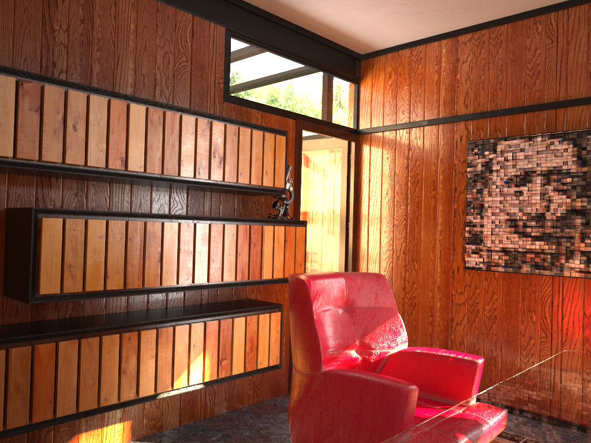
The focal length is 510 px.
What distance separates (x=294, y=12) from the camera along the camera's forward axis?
3.37m

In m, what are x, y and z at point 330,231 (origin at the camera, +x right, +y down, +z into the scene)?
(0.29, 0.08, 4.23)

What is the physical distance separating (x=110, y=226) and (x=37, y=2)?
1.09 m

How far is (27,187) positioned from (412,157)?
2.58 metres

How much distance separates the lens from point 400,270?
3.85 metres

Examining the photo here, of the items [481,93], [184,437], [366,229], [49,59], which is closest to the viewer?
[49,59]

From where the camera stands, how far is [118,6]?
8.64 feet

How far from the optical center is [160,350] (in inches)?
97.2

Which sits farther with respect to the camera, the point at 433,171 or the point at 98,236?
the point at 433,171

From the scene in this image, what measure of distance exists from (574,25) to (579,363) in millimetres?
2099

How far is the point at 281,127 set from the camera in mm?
3512

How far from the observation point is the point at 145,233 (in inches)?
95.1

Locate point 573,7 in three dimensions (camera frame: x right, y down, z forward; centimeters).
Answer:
(168, -129, 309)

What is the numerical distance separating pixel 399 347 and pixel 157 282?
117 centimetres

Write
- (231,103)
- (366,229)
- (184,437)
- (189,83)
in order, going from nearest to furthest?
(184,437)
(189,83)
(231,103)
(366,229)

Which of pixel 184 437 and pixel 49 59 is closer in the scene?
pixel 49 59

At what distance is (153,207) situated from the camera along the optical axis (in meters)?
2.79

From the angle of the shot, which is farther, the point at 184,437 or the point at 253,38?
the point at 253,38

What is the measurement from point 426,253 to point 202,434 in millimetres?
1953

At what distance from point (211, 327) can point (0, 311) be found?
0.97 meters

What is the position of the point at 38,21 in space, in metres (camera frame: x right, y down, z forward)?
(-1.18, -0.92, 2.35)

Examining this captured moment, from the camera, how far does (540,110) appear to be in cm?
319

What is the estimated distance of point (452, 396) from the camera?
6.69ft
